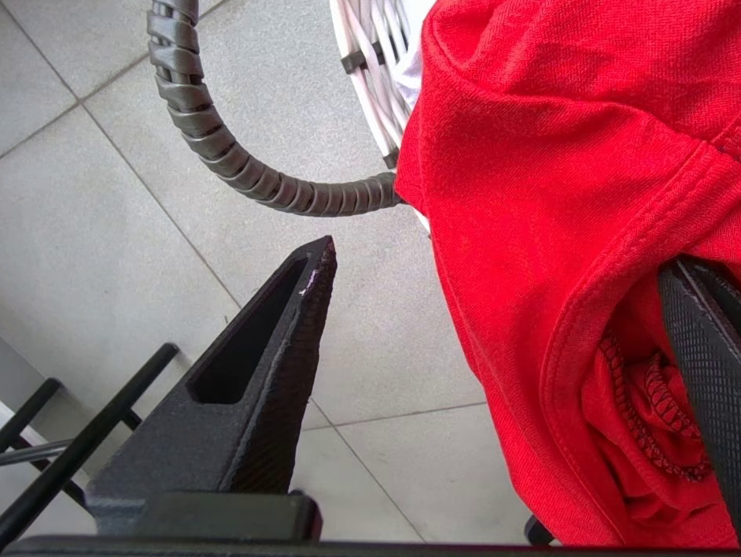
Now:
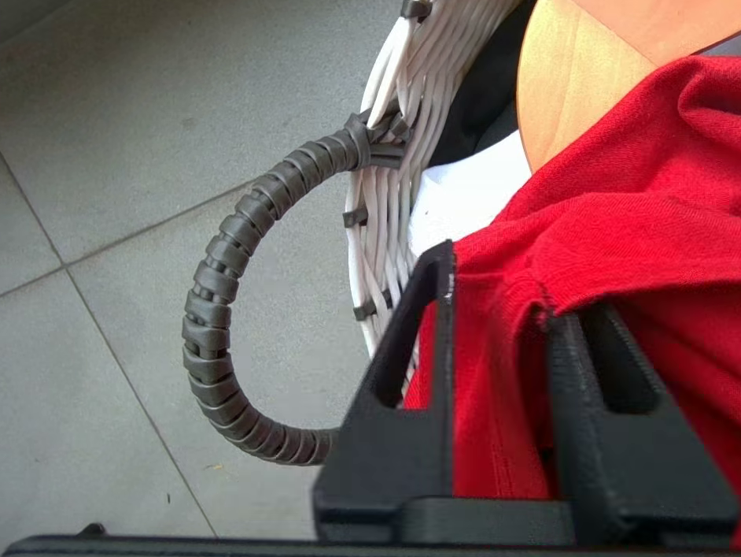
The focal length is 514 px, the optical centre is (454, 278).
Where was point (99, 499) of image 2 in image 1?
[167, 323]
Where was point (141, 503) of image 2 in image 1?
[204, 324]
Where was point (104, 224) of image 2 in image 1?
[106, 51]
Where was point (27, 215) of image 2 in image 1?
[28, 47]
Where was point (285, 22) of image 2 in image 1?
out of view
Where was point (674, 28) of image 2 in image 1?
out of view
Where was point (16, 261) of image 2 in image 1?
[33, 99]
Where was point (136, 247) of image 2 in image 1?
[144, 75]
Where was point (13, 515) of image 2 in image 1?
[101, 339]
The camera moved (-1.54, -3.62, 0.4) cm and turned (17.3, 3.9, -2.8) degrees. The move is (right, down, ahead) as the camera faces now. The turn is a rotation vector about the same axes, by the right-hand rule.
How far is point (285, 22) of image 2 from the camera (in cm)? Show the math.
Same point in image 1: out of view, so can't triangulate
Depth by eye ~ 52.2 cm
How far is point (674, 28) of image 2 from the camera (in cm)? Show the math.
Same point in image 1: out of view, so can't triangulate
Depth by eye ~ 15.3 cm
